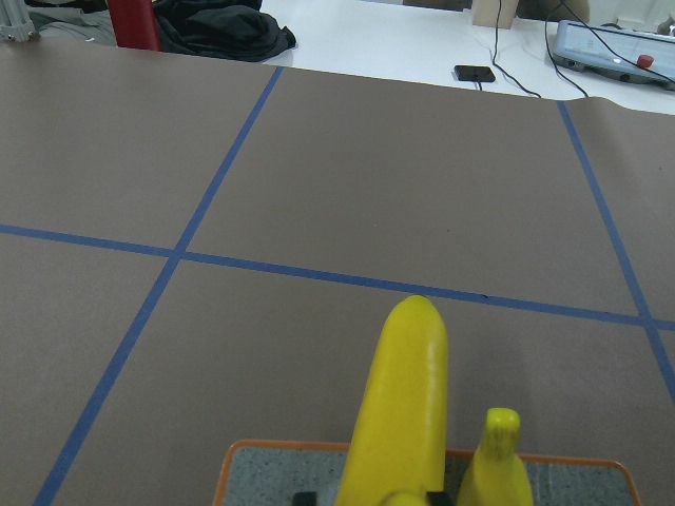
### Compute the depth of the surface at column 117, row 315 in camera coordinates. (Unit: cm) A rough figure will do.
It's roughly 38 centimeters from the lens.

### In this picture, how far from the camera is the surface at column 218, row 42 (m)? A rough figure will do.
Roughly 0.92 meters from the viewpoint.

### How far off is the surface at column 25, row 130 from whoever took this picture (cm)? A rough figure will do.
Its depth is about 56 centimeters.

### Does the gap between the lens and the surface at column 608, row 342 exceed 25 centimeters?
Yes

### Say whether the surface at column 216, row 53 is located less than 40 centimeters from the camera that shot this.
No

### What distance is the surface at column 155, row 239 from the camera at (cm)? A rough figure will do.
Close to 44 centimeters.

